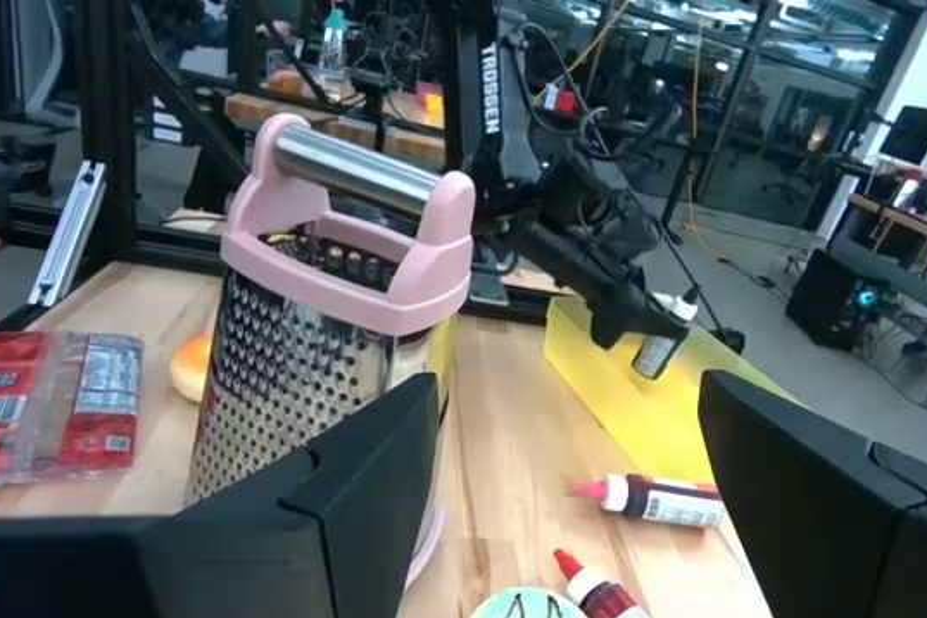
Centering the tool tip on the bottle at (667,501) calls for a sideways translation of 10.0 centimeters to the right.
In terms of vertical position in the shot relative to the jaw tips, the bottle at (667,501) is further down.
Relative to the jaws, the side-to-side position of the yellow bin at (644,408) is 9.5 centimeters to the right.
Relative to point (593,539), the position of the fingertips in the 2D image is higher.
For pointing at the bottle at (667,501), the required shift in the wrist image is down.
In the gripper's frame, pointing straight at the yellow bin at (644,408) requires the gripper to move down.
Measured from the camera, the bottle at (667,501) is 44.7 centimeters away.
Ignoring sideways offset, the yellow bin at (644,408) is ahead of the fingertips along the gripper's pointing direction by 35.1 centimeters.
